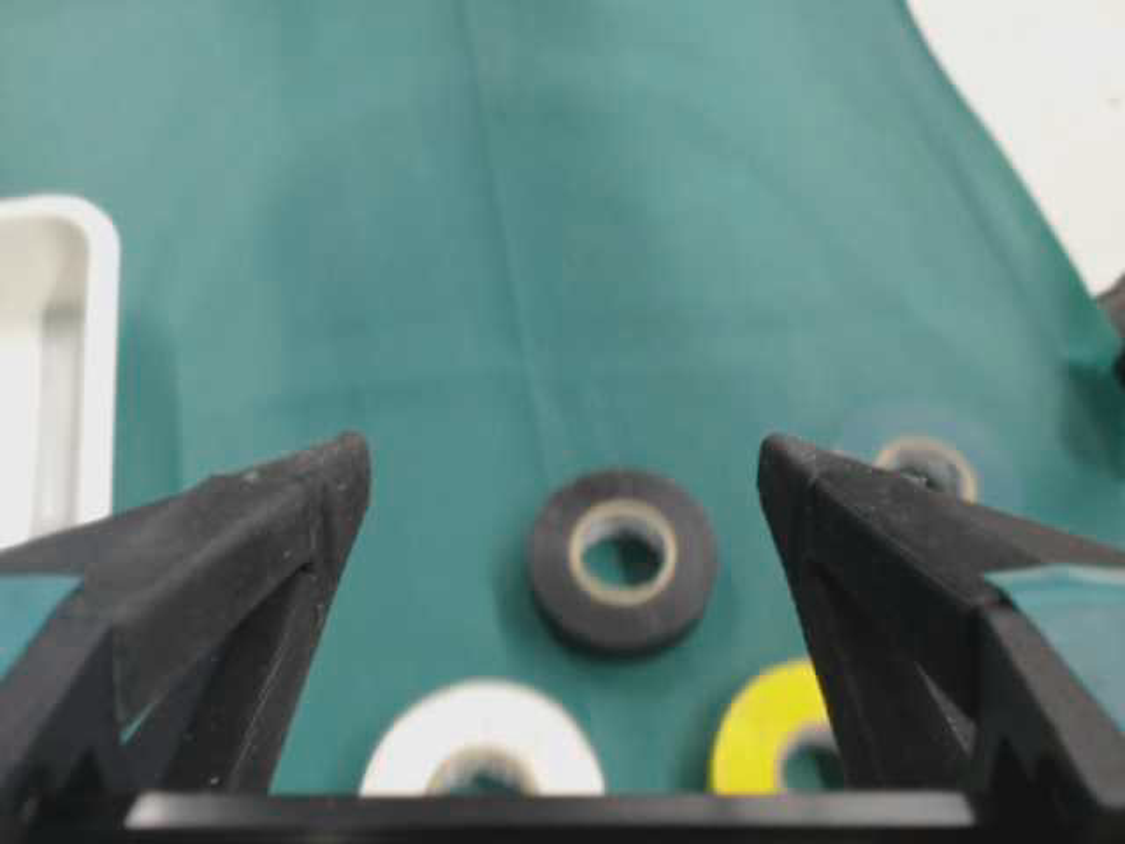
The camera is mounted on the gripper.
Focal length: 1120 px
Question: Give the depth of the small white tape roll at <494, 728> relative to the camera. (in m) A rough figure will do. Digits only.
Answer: 0.36

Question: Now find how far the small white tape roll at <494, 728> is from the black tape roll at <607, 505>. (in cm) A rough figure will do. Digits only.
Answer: 9

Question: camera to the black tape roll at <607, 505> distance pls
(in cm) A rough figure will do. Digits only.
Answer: 41

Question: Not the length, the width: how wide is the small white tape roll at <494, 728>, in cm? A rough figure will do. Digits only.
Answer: 3

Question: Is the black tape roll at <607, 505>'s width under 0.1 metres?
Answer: yes

